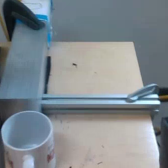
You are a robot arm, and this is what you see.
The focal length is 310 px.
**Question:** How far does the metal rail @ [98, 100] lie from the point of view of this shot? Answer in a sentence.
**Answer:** In this image, the depth of the metal rail @ [98, 100] is roughly 630 mm.

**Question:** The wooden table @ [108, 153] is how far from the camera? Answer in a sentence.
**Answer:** From the look of it, the wooden table @ [108, 153] is 570 mm from the camera.

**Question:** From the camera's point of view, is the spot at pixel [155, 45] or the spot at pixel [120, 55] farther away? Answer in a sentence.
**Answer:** As for the spot at pixel [120, 55] and the spot at pixel [155, 45], the farther away is the spot at pixel [155, 45].

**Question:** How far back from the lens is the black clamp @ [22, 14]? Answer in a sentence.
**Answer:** The depth of the black clamp @ [22, 14] is 737 mm.

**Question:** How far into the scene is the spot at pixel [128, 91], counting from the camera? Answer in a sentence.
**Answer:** From where the picture was taken, the spot at pixel [128, 91] is about 694 mm away.

